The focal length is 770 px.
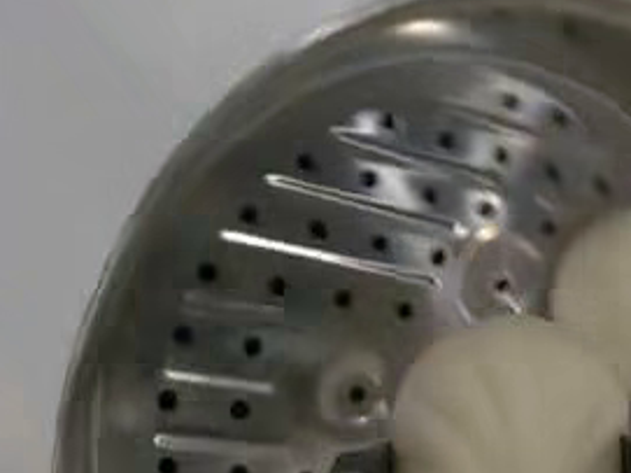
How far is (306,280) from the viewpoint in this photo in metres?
0.287

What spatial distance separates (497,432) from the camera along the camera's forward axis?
210 mm

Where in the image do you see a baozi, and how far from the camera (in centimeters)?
[508, 425], 21.1 centimeters

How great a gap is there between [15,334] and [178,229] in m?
0.176

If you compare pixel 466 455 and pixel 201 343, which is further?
pixel 201 343

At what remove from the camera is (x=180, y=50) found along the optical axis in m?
0.436

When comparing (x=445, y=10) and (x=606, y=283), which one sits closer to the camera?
(x=445, y=10)

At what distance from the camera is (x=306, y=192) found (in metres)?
0.289

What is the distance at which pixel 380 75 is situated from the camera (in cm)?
29.4

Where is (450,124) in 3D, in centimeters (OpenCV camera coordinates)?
(5.4, -4.4, 30.2)

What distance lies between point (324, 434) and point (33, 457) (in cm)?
19.1

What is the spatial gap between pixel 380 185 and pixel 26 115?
20.9cm

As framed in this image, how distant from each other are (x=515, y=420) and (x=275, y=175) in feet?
0.415

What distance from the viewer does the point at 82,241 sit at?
0.420 m

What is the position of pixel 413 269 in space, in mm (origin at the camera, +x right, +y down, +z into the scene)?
(38, 13, 296)

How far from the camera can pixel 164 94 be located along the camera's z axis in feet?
1.418

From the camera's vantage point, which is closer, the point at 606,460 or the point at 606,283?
the point at 606,460

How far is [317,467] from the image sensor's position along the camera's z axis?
28.6 centimetres
